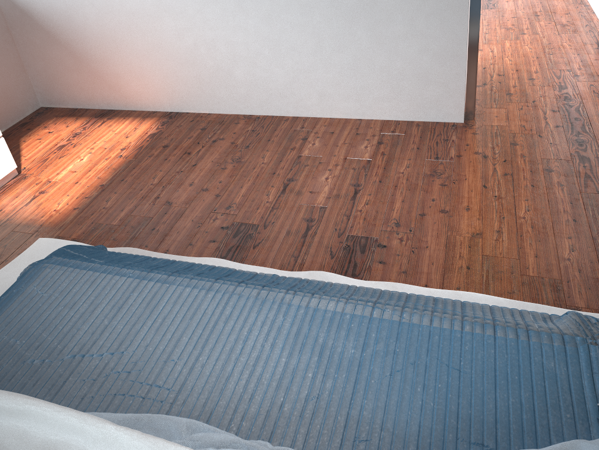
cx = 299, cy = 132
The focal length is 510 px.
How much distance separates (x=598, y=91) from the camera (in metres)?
2.98

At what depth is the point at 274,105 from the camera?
10.4ft

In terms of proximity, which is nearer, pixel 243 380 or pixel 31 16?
pixel 243 380

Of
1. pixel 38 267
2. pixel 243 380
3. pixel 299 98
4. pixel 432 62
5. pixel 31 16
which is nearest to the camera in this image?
pixel 243 380

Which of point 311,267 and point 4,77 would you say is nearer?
point 311,267

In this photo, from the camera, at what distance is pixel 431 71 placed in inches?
108

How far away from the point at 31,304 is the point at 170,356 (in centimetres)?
55

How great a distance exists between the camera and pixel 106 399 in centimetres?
128

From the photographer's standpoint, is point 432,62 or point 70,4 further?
point 70,4

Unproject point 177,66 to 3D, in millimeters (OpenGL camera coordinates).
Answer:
(-773, 416, -3235)

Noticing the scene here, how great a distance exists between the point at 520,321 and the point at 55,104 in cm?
343

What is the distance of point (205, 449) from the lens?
1070mm

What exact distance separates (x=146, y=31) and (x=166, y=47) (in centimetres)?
16

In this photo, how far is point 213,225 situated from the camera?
2.32 metres

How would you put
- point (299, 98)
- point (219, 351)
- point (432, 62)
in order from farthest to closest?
point (299, 98)
point (432, 62)
point (219, 351)

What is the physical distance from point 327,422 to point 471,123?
2.02 m

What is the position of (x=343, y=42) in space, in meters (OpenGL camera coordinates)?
(0.24, 0.50, -2.82)

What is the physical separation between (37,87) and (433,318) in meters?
3.33

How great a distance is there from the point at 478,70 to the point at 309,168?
1.53 metres

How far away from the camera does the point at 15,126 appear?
354 centimetres

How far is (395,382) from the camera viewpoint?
123 cm

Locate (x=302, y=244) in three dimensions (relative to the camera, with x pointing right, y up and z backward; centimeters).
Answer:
(1, -47, -214)

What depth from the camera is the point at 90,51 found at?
11.1ft
